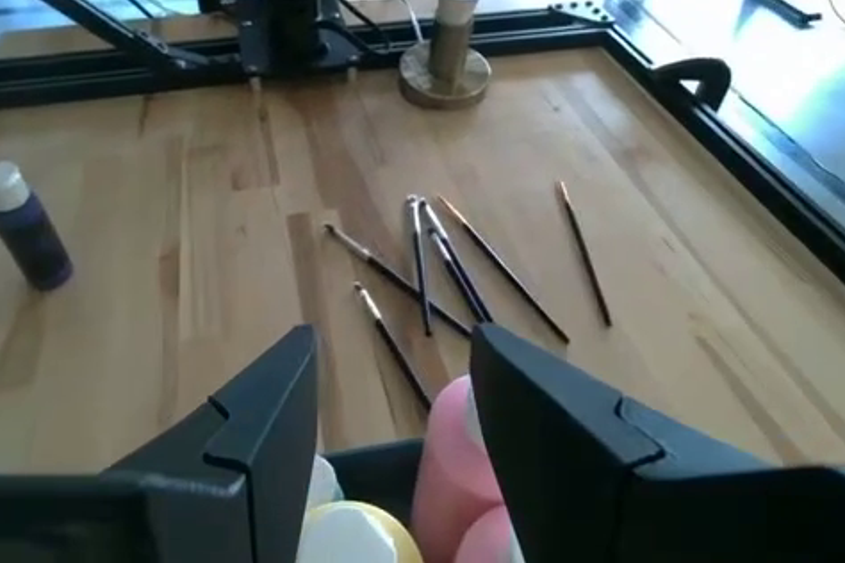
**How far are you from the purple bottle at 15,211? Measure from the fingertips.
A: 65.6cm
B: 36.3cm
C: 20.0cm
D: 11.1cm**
B

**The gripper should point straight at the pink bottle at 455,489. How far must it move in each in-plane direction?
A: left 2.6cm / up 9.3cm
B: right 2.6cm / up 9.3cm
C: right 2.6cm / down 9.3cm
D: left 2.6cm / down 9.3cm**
C

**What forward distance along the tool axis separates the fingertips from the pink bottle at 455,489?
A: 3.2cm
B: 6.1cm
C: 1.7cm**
B

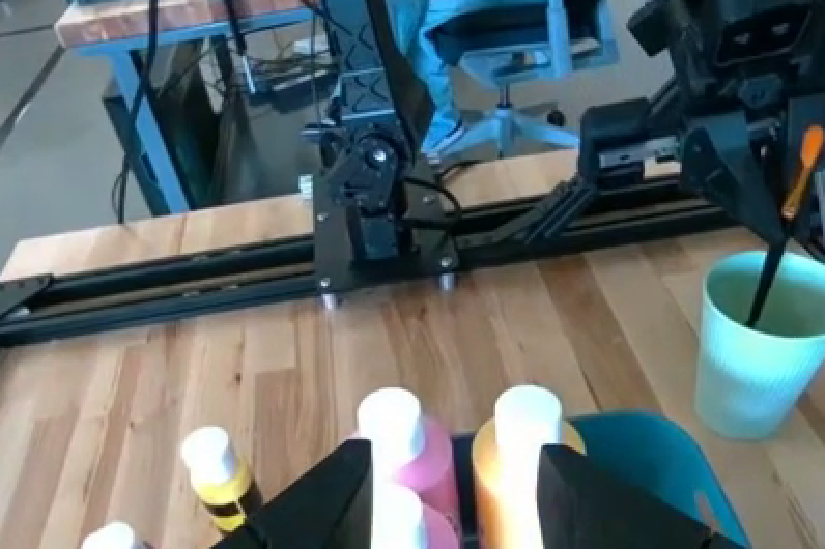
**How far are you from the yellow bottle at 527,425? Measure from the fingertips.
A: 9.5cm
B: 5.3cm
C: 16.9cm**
C

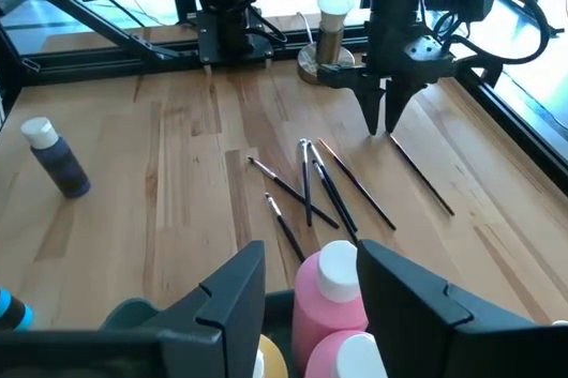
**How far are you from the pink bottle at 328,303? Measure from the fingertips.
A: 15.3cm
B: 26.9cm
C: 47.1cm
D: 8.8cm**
D

